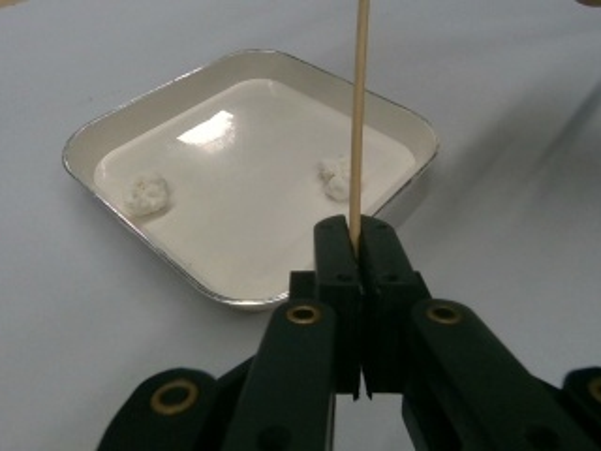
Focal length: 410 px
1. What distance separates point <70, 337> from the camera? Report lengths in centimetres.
16 centimetres from the camera.
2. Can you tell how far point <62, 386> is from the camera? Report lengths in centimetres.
Close to 15 centimetres.
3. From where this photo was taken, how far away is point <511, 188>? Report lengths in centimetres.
That's 21 centimetres.
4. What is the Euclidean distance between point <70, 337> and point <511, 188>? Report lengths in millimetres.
218 millimetres or so.
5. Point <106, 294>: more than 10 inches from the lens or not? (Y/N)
N
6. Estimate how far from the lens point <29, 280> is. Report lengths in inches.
I'd say 7 inches.
